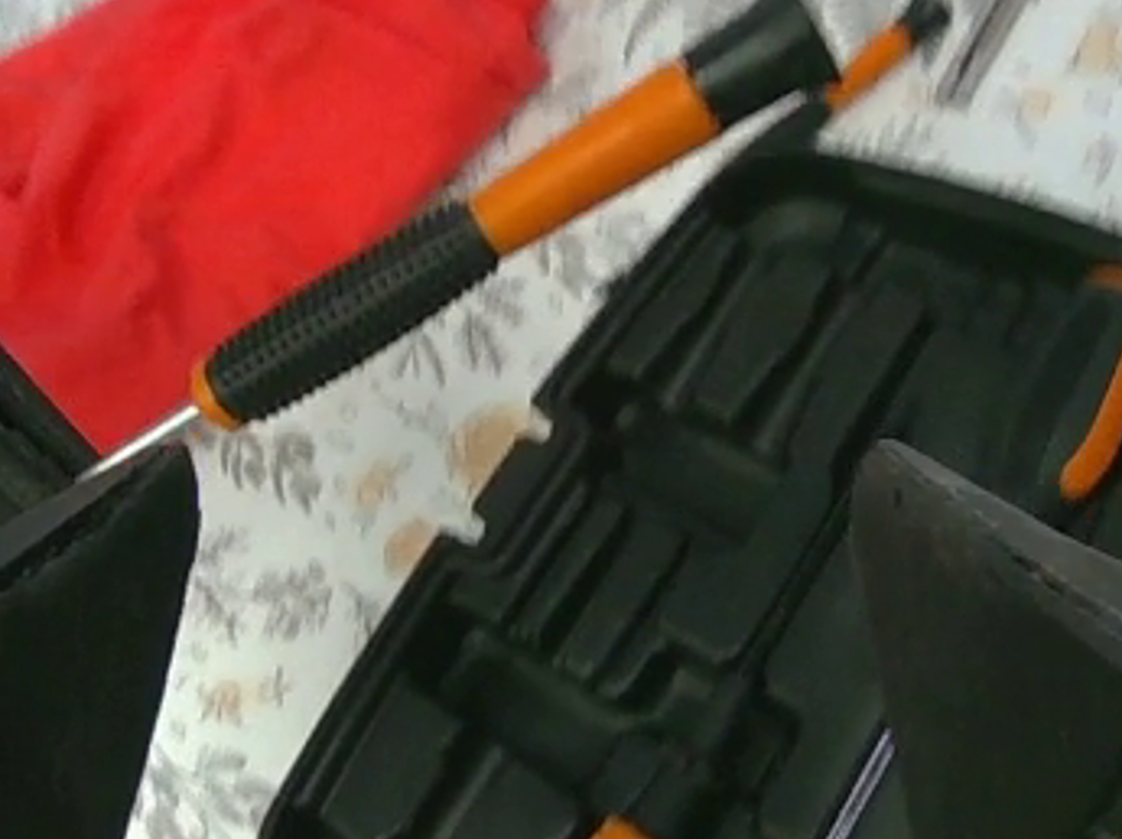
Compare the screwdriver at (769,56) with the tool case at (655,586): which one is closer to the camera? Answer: screwdriver
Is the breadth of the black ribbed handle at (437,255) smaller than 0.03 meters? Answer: yes
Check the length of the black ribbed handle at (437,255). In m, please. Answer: 0.04
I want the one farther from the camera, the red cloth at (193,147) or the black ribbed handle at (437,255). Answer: red cloth
